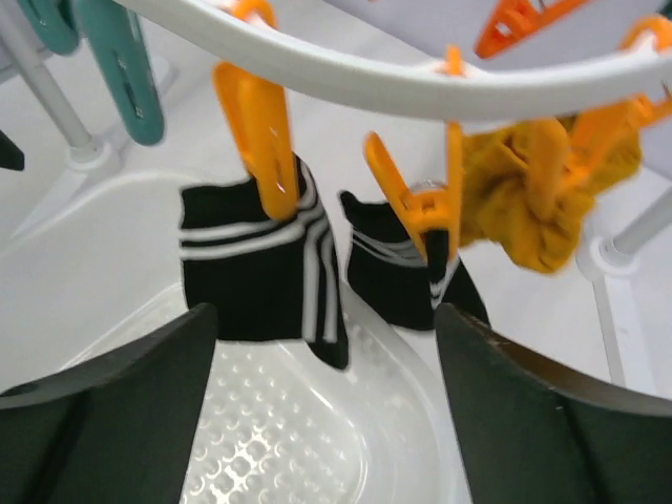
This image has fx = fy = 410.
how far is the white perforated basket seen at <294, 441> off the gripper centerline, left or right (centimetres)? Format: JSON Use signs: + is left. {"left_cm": 3.4}
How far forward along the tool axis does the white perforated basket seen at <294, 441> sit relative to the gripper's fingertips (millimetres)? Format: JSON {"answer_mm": 29}
